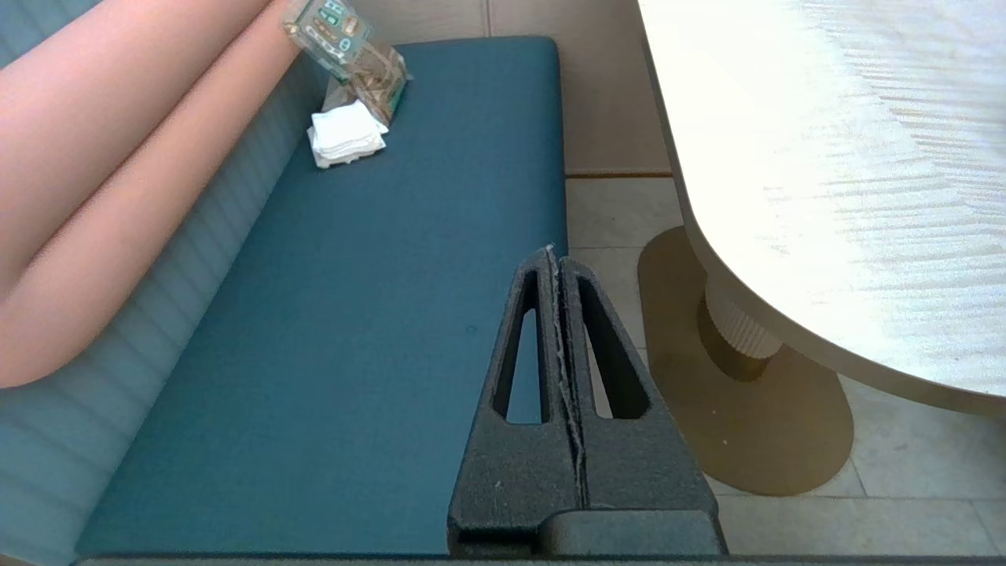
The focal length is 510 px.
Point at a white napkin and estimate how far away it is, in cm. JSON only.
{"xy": [343, 134], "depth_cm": 94.6}
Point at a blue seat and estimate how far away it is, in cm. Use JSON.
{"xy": [299, 446], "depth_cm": 58.9}
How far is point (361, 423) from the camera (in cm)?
60.3
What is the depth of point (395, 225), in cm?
83.5
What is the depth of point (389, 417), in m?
0.606
